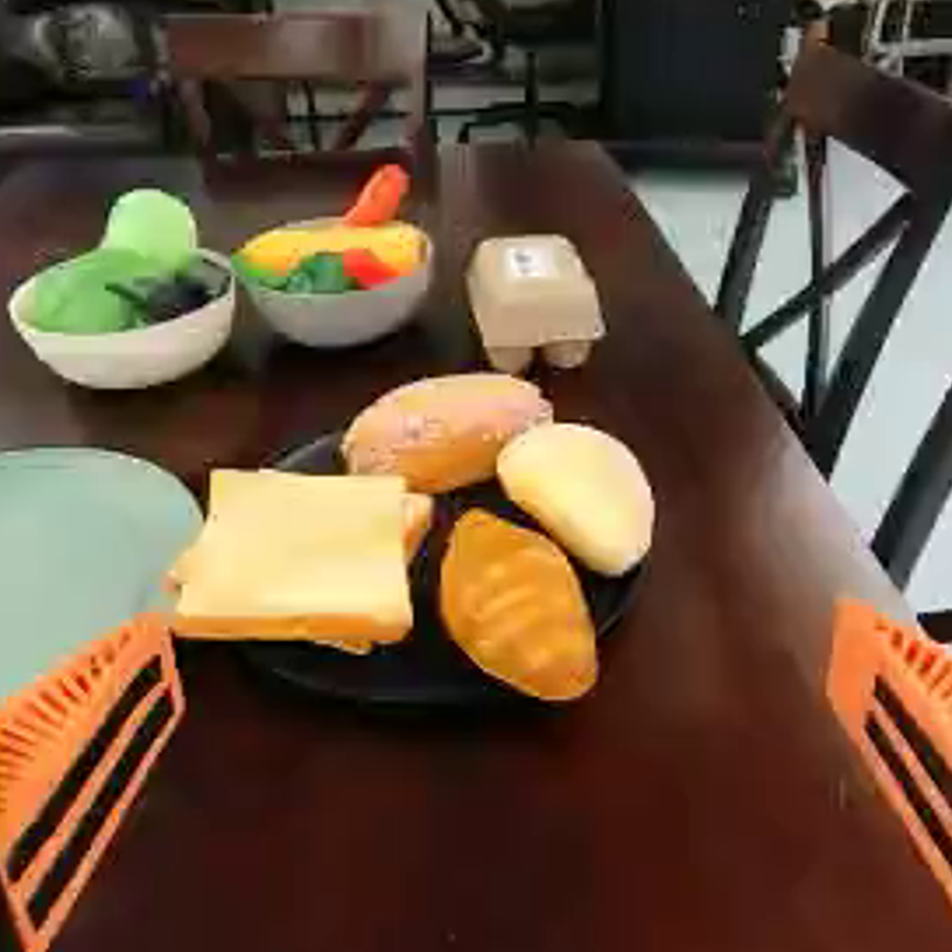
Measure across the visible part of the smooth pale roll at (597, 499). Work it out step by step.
Real size ≈ 10.0 cm
Edge pixels: (526, 433), (649, 548)
Size in pixels = √((649 - 526)² + (548 - 433)²) = 168 px
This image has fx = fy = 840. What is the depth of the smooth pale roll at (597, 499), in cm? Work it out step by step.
Distance from the camera = focal length × real size / size in pixels = 840 × 10.0 / 168 = 50.0 cm
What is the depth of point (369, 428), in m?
0.516
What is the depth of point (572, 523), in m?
0.462
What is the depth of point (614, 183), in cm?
103.5
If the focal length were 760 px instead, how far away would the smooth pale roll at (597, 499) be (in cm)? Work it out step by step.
Distance from the camera = focal length × real size / size in pixels = 760 × 10.0 / 168 = 45.2 cm
